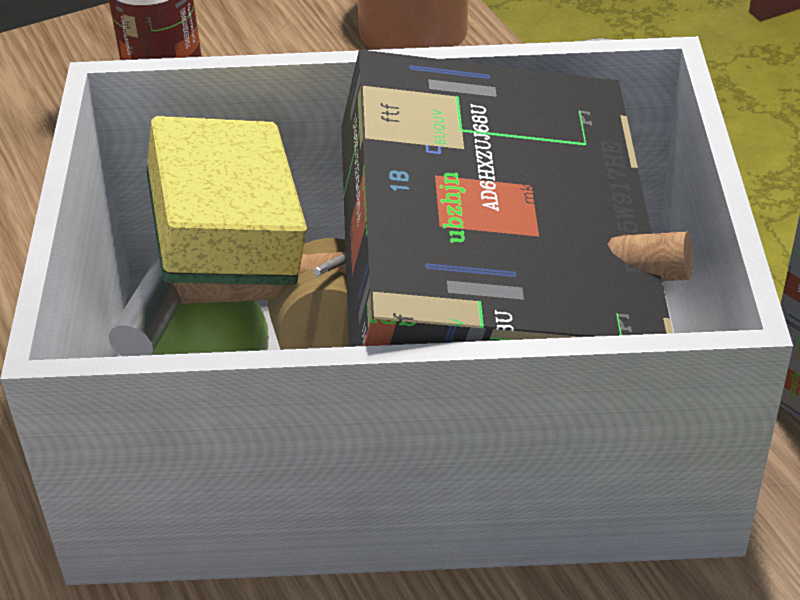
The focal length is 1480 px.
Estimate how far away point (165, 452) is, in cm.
75.0
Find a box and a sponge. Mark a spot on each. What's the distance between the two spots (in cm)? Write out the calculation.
Box: pixel (489, 206), depth ~ 77.0 cm
Sponge: pixel (223, 202), depth ~ 80.2 cm
Gap in the image plane ~ 14.2 cm
Depth gap = 80.2 - 77.0 = 3.2 cm
Total distance = sqrt(gap in the image plane**2 + depth gap**2) = sqrt(14.2**2 + 3.2**2) = 14.6 cm
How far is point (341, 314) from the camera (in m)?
0.80
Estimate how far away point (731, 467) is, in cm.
77.2
